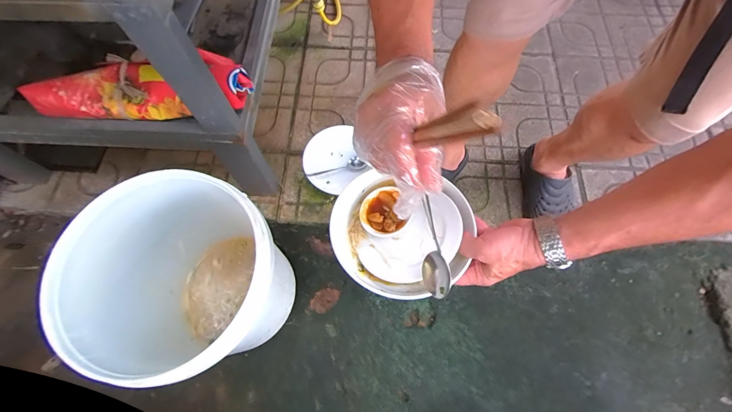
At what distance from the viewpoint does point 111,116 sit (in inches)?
23.12

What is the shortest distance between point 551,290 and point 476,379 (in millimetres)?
272

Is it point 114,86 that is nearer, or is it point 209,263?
point 114,86

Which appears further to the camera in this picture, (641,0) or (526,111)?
(641,0)

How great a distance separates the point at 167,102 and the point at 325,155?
378mm

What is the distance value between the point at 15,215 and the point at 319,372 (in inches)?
33.01

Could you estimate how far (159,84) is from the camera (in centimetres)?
56.7

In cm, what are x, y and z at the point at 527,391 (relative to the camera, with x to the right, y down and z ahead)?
(35.3, 40.5, 70.6)

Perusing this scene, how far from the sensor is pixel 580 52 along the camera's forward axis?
102.9cm

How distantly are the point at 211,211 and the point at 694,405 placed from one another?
3.733 feet

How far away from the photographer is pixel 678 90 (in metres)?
0.385

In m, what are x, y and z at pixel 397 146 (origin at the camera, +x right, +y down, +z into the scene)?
(0.026, -0.048, 0.260)

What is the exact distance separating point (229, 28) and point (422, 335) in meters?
0.808

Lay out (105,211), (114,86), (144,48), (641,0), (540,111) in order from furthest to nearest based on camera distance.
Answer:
1. (641,0)
2. (540,111)
3. (114,86)
4. (105,211)
5. (144,48)

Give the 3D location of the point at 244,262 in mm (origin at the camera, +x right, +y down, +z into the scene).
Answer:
(-296, 138, 788)

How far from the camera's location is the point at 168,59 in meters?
0.433

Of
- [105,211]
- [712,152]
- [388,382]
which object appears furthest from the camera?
[388,382]

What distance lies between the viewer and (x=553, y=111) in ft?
3.092

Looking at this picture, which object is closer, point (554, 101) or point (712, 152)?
point (712, 152)

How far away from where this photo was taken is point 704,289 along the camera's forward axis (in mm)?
771

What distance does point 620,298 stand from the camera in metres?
0.766

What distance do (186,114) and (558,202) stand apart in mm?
829

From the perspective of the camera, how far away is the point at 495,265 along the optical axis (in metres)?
0.388
